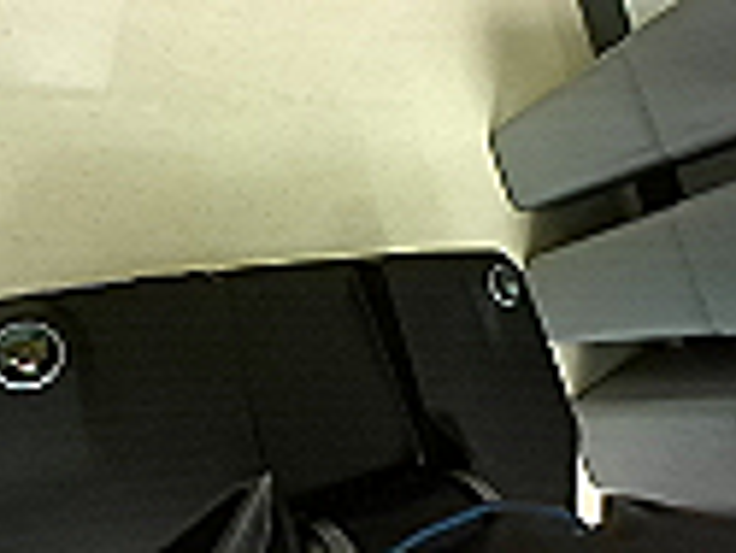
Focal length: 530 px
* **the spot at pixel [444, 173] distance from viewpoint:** 44.2 inches
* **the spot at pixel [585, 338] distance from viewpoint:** 43.0 inches
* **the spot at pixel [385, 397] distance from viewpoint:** 23.6 inches
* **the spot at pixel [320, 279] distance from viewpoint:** 24.8 inches
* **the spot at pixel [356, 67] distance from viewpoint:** 42.0 inches
